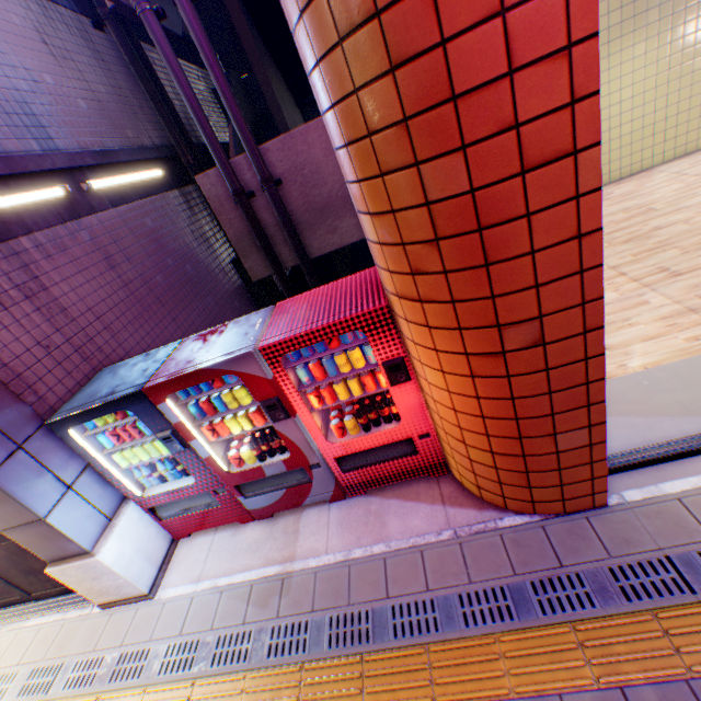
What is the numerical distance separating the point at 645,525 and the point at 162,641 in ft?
14.2

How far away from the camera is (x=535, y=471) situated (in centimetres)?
269

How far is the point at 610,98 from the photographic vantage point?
7547 mm

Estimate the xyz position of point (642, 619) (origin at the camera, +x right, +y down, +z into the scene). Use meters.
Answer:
(1.88, 1.73, 2.26)

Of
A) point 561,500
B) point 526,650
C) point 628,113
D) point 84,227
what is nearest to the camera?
point 526,650

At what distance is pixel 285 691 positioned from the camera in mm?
2660

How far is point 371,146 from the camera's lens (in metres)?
1.80

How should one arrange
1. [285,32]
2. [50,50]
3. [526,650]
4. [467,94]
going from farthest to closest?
[285,32] > [50,50] > [526,650] > [467,94]

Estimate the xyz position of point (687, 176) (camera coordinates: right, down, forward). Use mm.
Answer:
(6933, -3574, 7215)

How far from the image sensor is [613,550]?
2.62 metres

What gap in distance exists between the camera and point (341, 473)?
3639mm

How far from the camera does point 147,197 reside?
614 cm

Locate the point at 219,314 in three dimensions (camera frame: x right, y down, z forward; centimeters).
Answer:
(-271, -74, 725)

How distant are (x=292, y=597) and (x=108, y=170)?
640cm

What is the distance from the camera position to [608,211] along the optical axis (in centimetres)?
726

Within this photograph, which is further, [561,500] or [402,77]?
[561,500]

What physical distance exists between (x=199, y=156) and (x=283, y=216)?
138 inches

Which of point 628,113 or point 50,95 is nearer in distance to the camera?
point 50,95

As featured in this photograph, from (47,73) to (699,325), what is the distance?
903cm

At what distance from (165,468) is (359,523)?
220 cm

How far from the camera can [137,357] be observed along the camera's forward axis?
3.90 m

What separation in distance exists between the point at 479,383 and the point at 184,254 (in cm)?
629

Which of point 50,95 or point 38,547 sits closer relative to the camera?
point 38,547
